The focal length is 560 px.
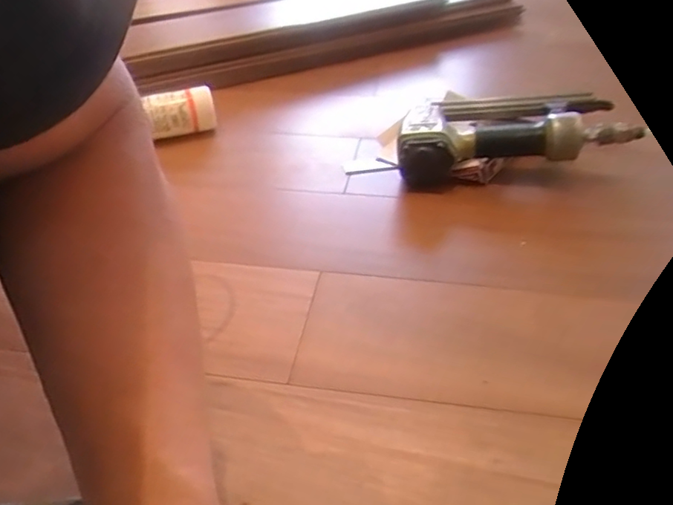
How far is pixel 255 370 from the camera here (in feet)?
1.493

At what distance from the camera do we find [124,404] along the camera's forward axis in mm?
229

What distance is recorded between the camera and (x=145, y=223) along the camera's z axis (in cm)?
25.4

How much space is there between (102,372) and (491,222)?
0.461 metres

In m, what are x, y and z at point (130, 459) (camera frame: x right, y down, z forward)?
(-0.082, 0.082, 0.224)

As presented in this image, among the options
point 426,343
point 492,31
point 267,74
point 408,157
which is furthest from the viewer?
point 492,31

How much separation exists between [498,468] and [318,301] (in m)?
0.214

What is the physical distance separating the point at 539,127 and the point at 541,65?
0.423m

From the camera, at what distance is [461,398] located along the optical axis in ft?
1.390

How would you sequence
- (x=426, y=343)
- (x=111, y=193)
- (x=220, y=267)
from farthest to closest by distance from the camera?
(x=220, y=267), (x=426, y=343), (x=111, y=193)

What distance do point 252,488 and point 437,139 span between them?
0.409 metres

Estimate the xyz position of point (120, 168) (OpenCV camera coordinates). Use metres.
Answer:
(-0.095, -0.037, 0.249)

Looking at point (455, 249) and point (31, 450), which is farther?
point (455, 249)

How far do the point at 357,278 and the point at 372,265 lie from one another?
0.023 metres

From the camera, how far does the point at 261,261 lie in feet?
1.870

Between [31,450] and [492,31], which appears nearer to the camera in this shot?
[31,450]

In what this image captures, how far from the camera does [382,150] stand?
70.9cm

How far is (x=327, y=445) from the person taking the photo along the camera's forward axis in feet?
1.319

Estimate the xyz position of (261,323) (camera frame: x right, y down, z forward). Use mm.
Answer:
(-66, 63, 499)

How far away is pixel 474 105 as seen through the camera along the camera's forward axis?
2.426 feet

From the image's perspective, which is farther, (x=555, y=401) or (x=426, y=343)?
(x=426, y=343)

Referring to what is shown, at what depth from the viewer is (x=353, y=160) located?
71.2cm

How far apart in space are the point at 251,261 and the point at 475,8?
846 mm
